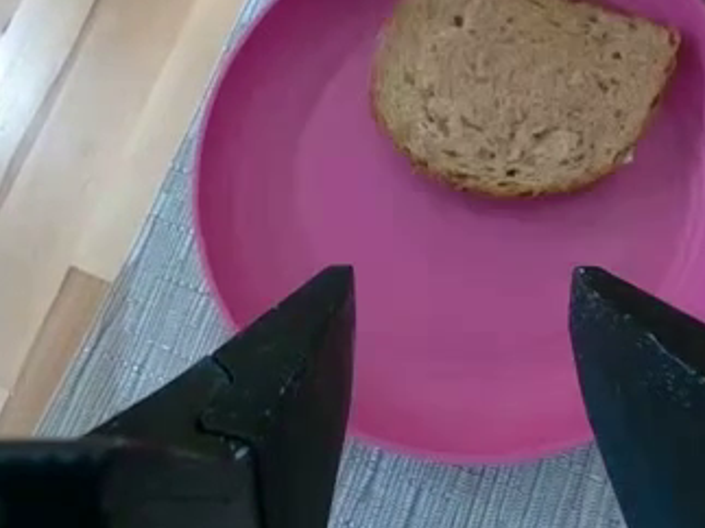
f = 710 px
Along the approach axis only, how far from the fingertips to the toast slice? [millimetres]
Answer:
147
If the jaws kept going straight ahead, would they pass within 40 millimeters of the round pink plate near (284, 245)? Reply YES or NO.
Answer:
NO
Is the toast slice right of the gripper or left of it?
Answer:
right
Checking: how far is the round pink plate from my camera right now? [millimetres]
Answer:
256
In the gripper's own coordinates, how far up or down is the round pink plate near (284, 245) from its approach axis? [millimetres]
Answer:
down: 57
